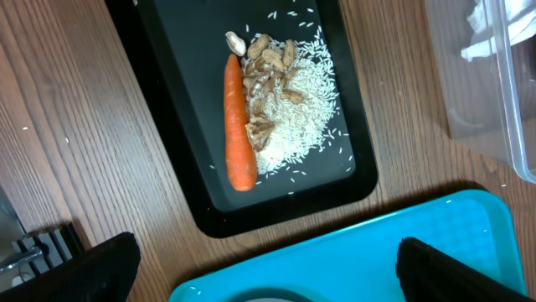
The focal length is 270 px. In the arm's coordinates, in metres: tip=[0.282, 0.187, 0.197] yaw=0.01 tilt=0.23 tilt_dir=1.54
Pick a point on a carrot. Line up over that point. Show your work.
Carrot: pixel (240, 159)
Spot straight below the gripper: (266, 145)
Offset right in the picture ~ -0.025 m
Offset up in the picture ~ -0.014 m
Picture right, in the arm's axes = (cos(yaw), sin(yaw)) = (cos(0.01), sin(0.01)) = (1.000, 0.010)
Picture up, in the arm's axes = (-sin(yaw), cos(yaw)) = (-0.010, 1.000)
Move = offset right * picture right + offset up * picture up = -0.025 * (1.000, 0.010) + (-0.014) * (-0.010, 1.000) = (-0.025, -0.014) m
New position = tip + move = (0.282, 0.187) + (-0.025, -0.014) = (0.257, 0.173) m
Length of the move = sqrt((-0.025)**2 + (-0.014)**2) = 0.029 m
Lined up to begin with (within 0.02 m)? 0.029 >= 0.02, so no
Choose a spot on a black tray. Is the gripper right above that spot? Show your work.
Black tray: pixel (172, 30)
Spot straight below the gripper: (266, 145)
Offset right in the picture ~ -0.094 m
Offset up in the picture ~ 0.110 m
Picture right, in the arm's axes = (cos(yaw), sin(yaw)) = (cos(0.01), sin(0.01)) = (1.000, 0.010)
Picture up, in the arm's axes = (-sin(yaw), cos(yaw)) = (-0.010, 1.000)
Move = offset right * picture right + offset up * picture up = -0.094 * (1.000, 0.010) + 0.110 * (-0.010, 1.000) = (-0.095, 0.109) m
New position = tip + move = (0.282, 0.187) + (-0.095, 0.109) = (0.187, 0.296) m
Length of the move = sqrt((-0.095)**2 + 0.109**2) = 0.145 m
Lined up (within 0.02 m)? 0.145 >= 0.02, so no
